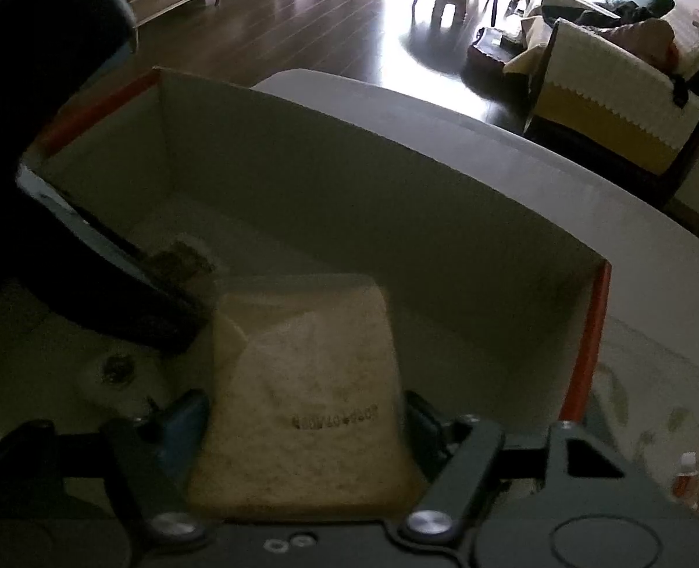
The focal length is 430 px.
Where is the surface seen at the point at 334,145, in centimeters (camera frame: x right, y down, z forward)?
(-0.7, -7.2, 21.9)

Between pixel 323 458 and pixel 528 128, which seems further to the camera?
pixel 528 128

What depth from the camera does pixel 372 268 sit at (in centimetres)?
26.8

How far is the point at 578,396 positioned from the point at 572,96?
5.746 feet

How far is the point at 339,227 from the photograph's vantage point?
0.257 meters

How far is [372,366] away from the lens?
0.135m

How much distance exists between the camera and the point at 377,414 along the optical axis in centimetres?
12.4

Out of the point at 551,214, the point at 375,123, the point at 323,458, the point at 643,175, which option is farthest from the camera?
the point at 643,175

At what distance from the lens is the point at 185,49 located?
198.7 cm

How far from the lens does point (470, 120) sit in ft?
1.405

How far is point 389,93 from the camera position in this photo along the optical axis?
0.437m

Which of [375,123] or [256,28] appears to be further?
[256,28]

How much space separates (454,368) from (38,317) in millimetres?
267

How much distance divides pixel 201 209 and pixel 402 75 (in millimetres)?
2027

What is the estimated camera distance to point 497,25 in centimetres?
255.5

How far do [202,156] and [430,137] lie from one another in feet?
0.736

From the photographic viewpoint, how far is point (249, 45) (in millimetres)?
2047

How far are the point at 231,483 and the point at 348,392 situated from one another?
0.044 m

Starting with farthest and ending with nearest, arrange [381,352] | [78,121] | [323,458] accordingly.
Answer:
[78,121], [381,352], [323,458]

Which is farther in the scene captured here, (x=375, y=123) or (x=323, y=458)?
(x=375, y=123)

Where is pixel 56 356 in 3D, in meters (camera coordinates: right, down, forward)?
(-0.179, 0.044, 0.220)

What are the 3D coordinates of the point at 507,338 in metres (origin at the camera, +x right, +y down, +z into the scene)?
(0.094, 0.031, 0.244)

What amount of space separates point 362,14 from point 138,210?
2846 millimetres
